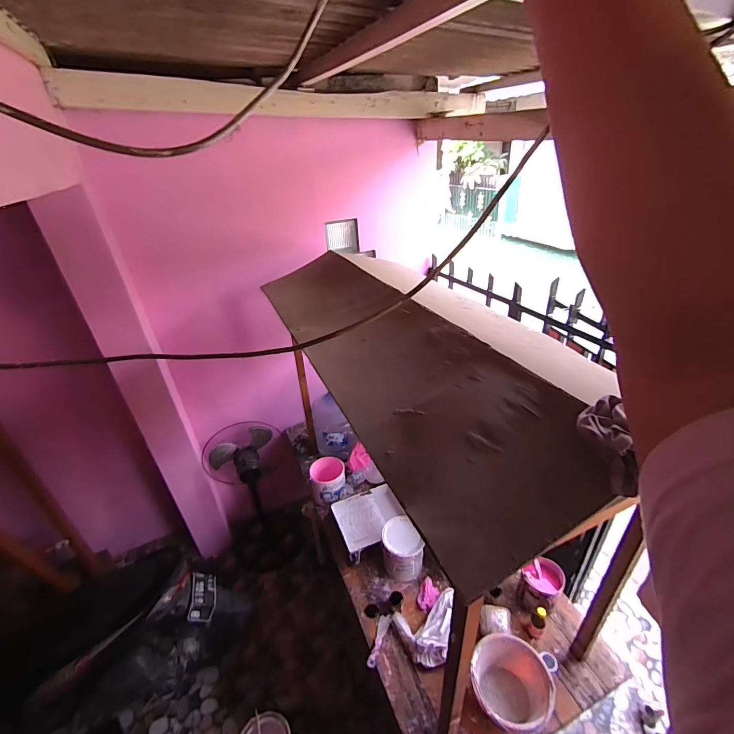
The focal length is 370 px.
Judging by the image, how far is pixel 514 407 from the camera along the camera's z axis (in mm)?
760

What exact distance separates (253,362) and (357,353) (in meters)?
1.405

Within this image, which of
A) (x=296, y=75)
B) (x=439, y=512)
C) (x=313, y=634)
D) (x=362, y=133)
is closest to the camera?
(x=439, y=512)

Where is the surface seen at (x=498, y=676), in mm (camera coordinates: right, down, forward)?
(458, 1070, 1285)

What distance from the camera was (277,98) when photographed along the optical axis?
5.200ft

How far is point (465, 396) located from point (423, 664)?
3.751 ft

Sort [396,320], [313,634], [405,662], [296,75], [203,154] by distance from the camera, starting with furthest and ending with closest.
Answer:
[313,634]
[203,154]
[296,75]
[405,662]
[396,320]

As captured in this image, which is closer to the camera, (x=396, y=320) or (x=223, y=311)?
(x=396, y=320)

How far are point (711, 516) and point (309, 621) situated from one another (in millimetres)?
2574

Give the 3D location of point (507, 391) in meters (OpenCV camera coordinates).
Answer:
(0.301, 0.051, 0.797)

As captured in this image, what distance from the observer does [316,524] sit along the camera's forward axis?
2336 millimetres

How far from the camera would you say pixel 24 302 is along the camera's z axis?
1566 mm

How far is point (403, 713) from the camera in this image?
4.119 ft

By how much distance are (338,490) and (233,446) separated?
74.7 centimetres

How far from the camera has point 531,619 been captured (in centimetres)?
143.2

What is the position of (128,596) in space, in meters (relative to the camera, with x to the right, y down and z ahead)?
(-1.097, 1.054, 1.720)

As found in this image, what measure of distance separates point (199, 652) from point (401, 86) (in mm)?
3131

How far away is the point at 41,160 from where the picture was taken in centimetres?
101.7

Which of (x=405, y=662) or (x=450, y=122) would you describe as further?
(x=450, y=122)

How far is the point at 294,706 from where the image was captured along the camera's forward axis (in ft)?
6.383

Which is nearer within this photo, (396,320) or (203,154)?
(396,320)

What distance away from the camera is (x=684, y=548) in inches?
6.88

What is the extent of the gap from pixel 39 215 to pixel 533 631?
244.5 cm
